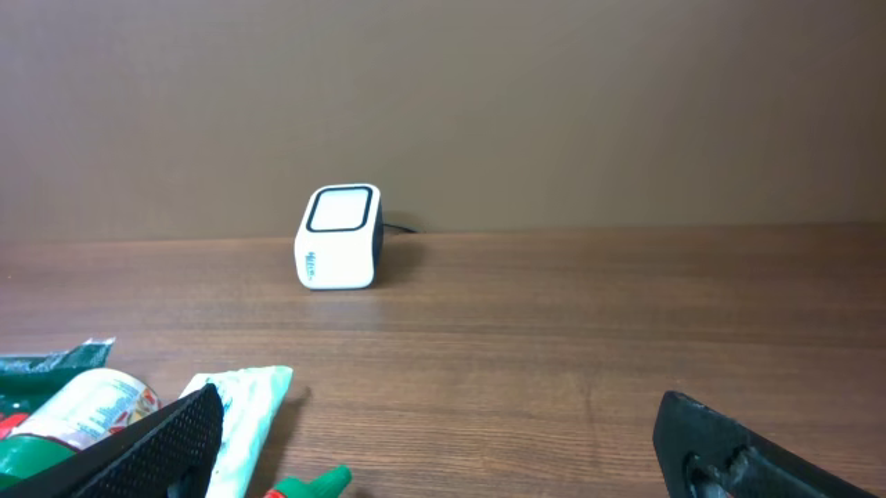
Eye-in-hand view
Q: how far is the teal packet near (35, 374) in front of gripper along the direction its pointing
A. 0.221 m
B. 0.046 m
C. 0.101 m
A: A
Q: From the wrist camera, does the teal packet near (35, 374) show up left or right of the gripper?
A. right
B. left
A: B
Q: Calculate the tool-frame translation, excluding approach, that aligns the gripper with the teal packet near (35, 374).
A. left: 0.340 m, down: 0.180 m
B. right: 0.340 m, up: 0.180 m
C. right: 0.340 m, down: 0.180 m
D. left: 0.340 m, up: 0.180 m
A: A
